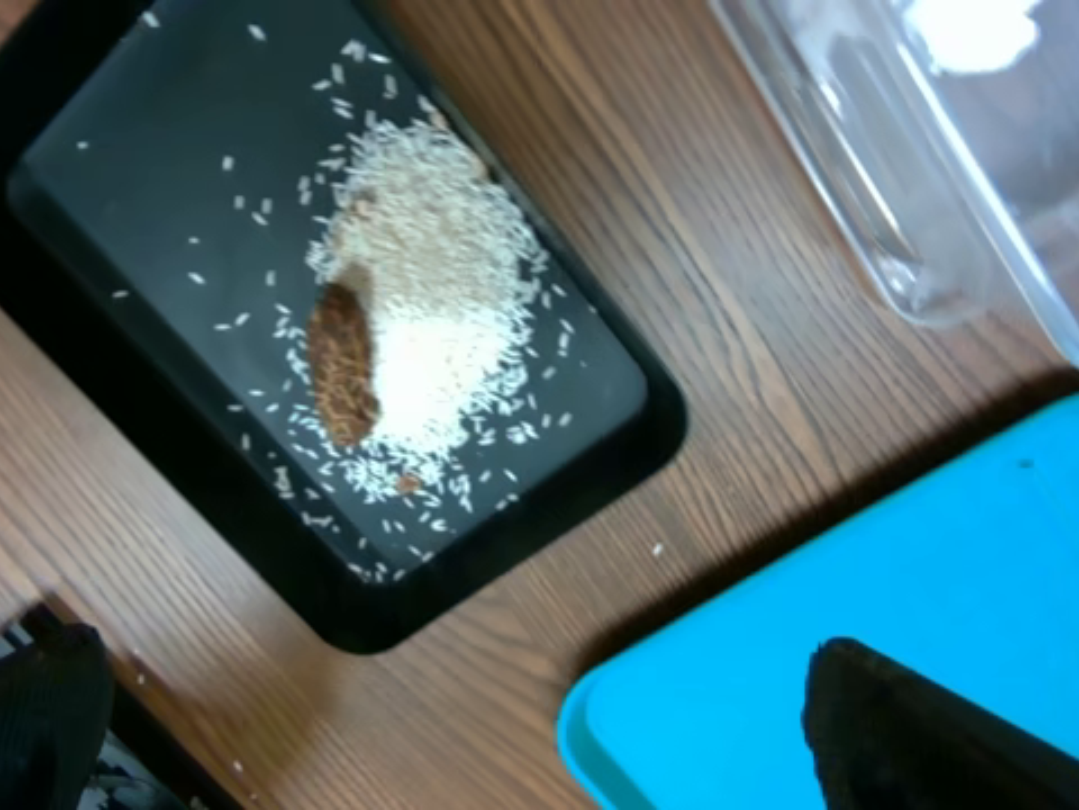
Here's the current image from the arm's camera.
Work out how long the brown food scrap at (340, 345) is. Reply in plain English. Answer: Looks like 7 cm.
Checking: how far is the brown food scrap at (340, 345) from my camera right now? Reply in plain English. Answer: 29 cm from the camera.
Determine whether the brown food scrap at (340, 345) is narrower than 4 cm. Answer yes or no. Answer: Yes.
